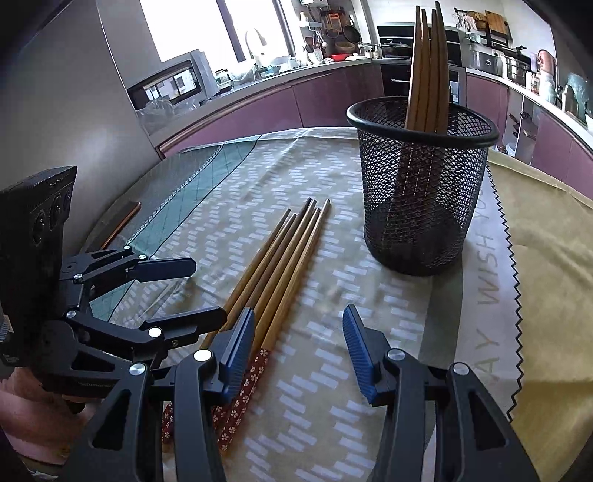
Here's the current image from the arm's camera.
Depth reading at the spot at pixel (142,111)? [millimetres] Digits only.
439
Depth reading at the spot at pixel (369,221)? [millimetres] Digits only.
149
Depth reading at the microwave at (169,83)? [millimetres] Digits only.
566
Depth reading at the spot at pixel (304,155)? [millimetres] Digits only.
281
